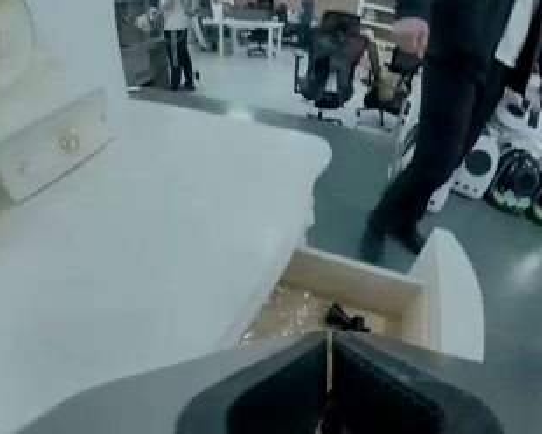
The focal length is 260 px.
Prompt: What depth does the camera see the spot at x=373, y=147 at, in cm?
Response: 219 centimetres

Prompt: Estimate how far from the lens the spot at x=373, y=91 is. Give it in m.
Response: 2.48 metres

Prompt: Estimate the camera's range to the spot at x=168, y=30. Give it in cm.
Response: 297 centimetres

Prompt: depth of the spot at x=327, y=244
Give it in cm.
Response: 138 centimetres

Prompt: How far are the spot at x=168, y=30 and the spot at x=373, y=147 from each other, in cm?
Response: 299 centimetres

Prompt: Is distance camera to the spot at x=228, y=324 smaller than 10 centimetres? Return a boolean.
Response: False

